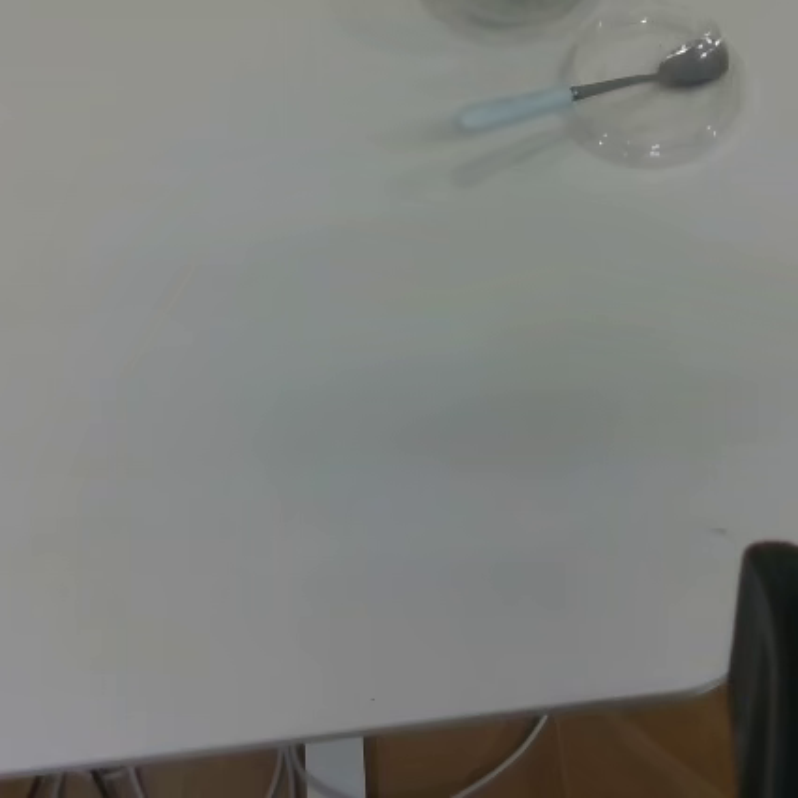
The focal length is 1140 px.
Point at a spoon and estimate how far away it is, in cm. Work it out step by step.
Position in the image: (697, 62)
Edges: (473, 130), (727, 51)
Span in pixels = sqrt((727 - 473)^2 + (130 - 51)^2) = 266 px
True span ≈ 12.9 cm
Depth = focal length * true span / span in pixels = 1140 * 12.9 / 266 = 55.3 cm
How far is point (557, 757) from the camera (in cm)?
125.2
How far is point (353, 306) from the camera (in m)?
0.523
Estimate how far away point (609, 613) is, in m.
0.452
